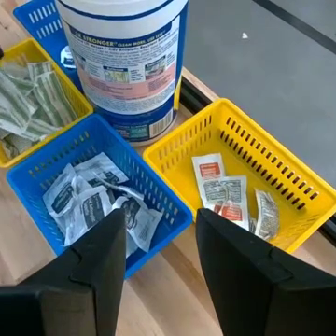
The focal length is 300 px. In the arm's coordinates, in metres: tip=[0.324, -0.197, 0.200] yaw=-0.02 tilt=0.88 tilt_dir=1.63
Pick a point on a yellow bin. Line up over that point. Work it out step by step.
Yellow bin: pixel (299, 177)
Where the gripper would land: (168, 292)
Gap right in the image ≈ 0.130 m
Gap up in the image ≈ 0.096 m
Image right, in the arm's axes = (cos(yaw), sin(yaw)) = (cos(-0.02), sin(-0.02)) = (1.000, -0.020)
Image up, in the arm's axes = (-sin(yaw), cos(yaw)) = (0.020, 1.000)
Move = gap right · image right + gap up · image up = 0.130 · (1.000, -0.020) + 0.096 · (0.020, 1.000) = (0.132, 0.093) m
Goal = tip + move = (0.324, -0.197) + (0.132, 0.093) = (0.456, -0.104) m
Length of the move = √(0.132² + 0.093²) = 0.161 m
Lined up to begin with (within 0.02 m)? 0.161 ≥ 0.02, so no
